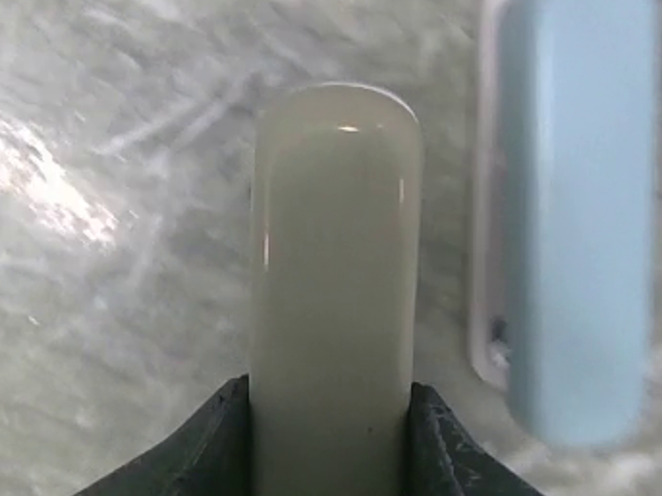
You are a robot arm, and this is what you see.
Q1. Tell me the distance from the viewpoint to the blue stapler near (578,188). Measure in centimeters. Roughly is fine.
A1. Around 15 cm.

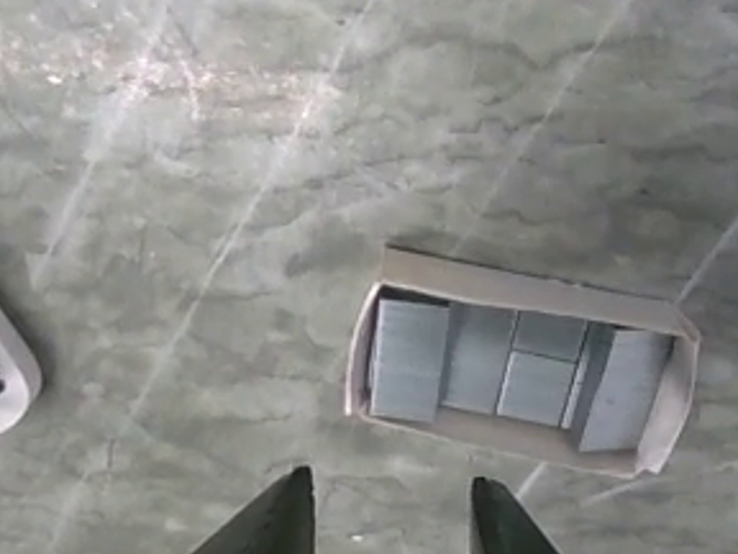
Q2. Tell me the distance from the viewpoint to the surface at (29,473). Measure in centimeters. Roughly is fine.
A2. Around 22 cm.

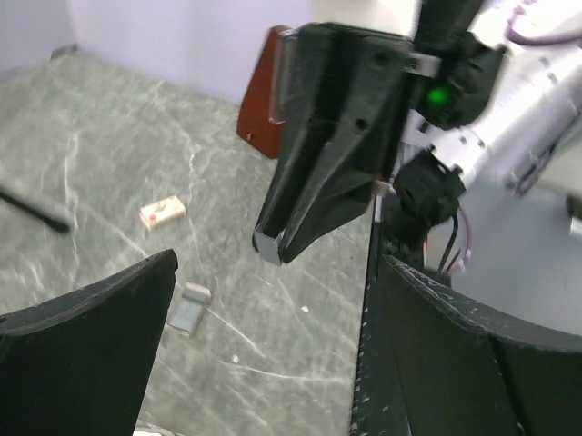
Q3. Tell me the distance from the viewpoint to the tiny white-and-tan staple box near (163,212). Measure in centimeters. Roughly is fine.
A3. Around 49 cm.

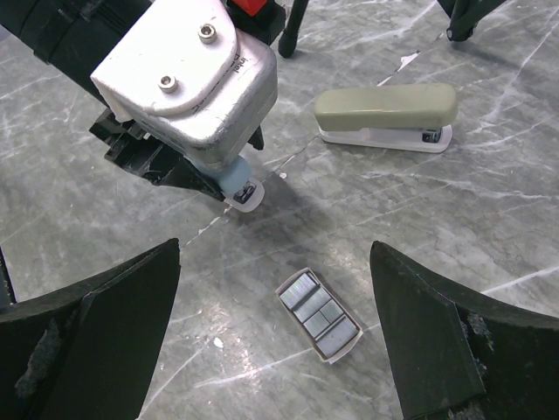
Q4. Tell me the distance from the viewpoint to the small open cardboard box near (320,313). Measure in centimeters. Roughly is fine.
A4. Around 23 cm.

